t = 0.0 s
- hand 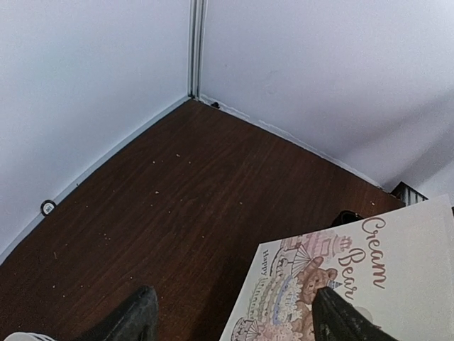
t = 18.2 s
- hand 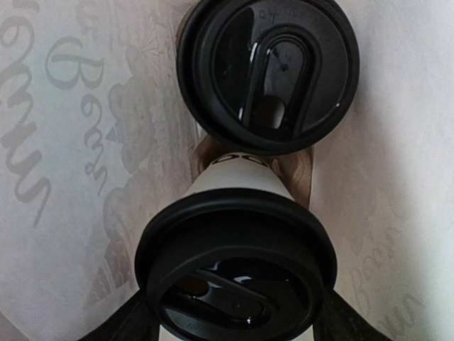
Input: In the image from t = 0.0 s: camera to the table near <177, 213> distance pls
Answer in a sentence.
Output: It's about 44.7 centimetres away.
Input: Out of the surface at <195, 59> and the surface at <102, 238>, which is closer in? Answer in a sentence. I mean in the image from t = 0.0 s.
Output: The surface at <102, 238> is in front.
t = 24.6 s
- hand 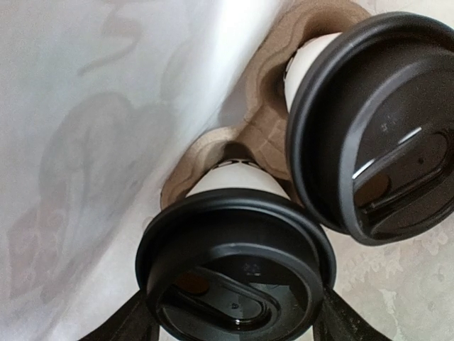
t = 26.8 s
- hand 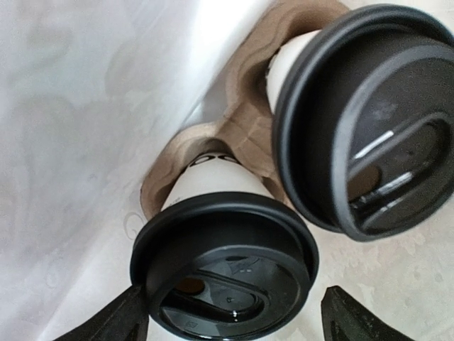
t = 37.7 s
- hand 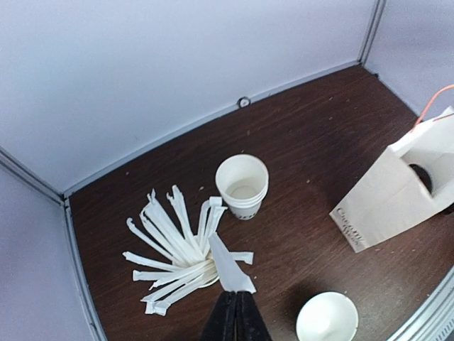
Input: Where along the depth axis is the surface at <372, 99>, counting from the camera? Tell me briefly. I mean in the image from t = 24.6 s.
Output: 7.0 centimetres or so.
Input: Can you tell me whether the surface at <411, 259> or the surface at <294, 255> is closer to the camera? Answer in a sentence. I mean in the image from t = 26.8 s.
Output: I'd say the surface at <294, 255>.
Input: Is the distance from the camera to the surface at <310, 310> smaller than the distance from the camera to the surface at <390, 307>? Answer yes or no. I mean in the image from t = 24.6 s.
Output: yes
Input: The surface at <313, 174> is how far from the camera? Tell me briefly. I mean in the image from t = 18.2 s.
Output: Somewhere near 19.0 centimetres.
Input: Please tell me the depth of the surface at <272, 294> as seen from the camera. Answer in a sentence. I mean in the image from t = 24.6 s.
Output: Its depth is about 8.1 centimetres.
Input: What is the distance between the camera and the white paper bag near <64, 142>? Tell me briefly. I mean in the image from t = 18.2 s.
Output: 6.6 centimetres.
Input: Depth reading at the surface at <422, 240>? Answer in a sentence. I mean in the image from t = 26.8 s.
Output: It's roughly 18.3 centimetres from the lens.
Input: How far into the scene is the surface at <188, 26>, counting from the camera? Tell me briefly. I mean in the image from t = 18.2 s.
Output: 8.5 centimetres from the camera.
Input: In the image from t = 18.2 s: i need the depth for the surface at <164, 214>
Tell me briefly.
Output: 8.0 centimetres from the camera.
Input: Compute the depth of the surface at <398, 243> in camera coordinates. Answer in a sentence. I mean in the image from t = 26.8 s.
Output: Its depth is about 19.2 centimetres.
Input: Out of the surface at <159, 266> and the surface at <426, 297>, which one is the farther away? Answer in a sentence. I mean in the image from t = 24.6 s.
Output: It's the surface at <426, 297>.
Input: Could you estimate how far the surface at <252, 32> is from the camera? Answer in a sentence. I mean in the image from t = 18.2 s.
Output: That's 8.6 centimetres.
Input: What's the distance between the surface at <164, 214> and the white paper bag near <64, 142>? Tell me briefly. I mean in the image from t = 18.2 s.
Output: About 4.4 centimetres apart.
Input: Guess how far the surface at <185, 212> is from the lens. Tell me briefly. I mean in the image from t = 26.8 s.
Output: 9.2 centimetres from the camera.
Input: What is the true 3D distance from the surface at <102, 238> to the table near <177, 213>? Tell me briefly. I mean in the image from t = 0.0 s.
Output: Best guess: 15.5 centimetres.
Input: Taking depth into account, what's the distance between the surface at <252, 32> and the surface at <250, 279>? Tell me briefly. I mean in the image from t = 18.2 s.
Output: Roughly 9.5 centimetres in a straight line.
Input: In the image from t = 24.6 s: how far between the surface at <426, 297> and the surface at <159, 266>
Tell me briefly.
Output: Looks like 27.6 centimetres.
